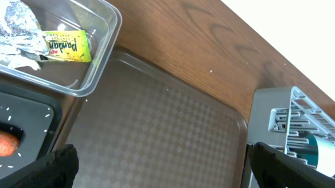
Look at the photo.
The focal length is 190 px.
How far is the serving tray at column 161, row 133 from the end of the gripper fingers?
(A) 0.280 m
(B) 0.068 m
(C) 0.138 m
A
The rack at column 288, row 118: still ahead of the fingertips after they advance 0.2 m in the direction they face?
(A) No
(B) Yes
B
Looking at the image, is the rack at column 288, row 118 situated on the gripper's left or right?
(A) right
(B) left
A
